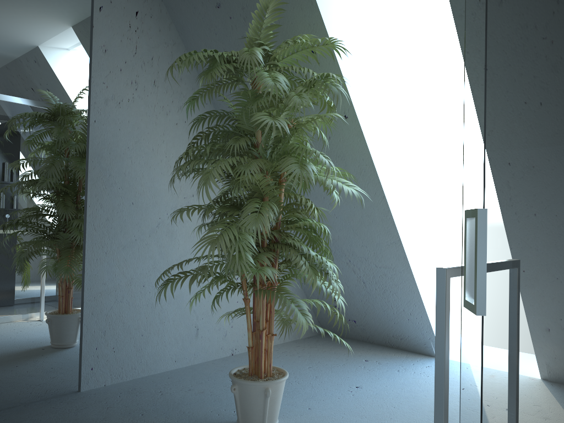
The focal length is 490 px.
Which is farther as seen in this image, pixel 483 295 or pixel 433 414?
pixel 433 414

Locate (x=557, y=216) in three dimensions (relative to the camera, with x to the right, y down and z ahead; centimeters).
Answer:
(40, 1, 71)

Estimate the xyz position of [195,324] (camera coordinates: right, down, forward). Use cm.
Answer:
(-59, 77, 334)

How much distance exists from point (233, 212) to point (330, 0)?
4.32 ft

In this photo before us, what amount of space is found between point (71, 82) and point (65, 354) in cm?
152

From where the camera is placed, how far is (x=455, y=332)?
150 inches

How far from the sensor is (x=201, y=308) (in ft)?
11.1

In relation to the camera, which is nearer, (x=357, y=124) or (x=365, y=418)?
(x=365, y=418)

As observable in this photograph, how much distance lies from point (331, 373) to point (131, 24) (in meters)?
2.55

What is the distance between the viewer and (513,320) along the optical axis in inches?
28.0

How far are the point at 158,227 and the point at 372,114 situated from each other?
4.94 feet

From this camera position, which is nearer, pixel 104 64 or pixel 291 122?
pixel 291 122

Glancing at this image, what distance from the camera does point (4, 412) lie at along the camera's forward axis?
244 cm

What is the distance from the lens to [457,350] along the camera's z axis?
3769 millimetres

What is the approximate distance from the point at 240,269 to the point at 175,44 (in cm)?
185

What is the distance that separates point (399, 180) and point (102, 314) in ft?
6.55

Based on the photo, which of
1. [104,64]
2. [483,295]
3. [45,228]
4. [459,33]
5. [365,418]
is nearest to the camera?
[483,295]

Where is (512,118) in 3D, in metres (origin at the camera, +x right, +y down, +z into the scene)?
(0.34, -0.14, 0.72)

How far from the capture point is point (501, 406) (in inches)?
27.9

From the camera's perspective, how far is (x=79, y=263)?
276 centimetres

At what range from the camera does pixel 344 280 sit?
377cm

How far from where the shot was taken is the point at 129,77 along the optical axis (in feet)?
9.78

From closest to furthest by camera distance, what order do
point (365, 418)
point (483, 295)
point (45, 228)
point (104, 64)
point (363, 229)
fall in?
1. point (483, 295)
2. point (365, 418)
3. point (45, 228)
4. point (104, 64)
5. point (363, 229)
